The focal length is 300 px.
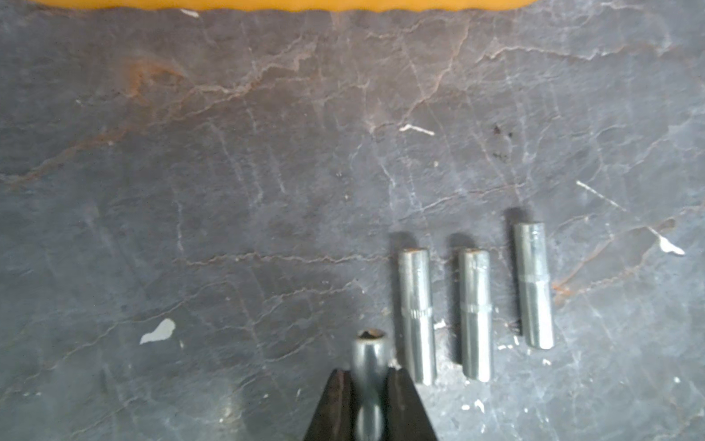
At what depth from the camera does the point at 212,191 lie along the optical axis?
0.358 feet

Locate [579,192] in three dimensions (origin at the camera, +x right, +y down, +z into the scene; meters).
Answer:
(0.102, -0.012, 0.129)

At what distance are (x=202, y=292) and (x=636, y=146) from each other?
197 millimetres

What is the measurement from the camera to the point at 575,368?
5.09 inches

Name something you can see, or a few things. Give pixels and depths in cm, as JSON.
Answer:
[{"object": "slim steel socket", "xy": [370, 351], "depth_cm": 8.6}]

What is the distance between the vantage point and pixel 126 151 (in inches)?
4.15

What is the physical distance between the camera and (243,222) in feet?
0.36

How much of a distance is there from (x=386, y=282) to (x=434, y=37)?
9.6 centimetres

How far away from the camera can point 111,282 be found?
0.10 m

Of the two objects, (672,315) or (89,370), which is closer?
(89,370)

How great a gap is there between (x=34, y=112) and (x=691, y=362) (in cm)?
28.7

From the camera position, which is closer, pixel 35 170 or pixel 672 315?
pixel 35 170

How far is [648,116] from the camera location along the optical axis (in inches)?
5.27

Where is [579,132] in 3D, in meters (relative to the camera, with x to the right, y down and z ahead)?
(0.103, -0.038, 0.129)

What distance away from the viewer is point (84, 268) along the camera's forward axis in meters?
0.10

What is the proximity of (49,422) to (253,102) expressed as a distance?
12.0 centimetres

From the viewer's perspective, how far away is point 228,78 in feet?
0.36
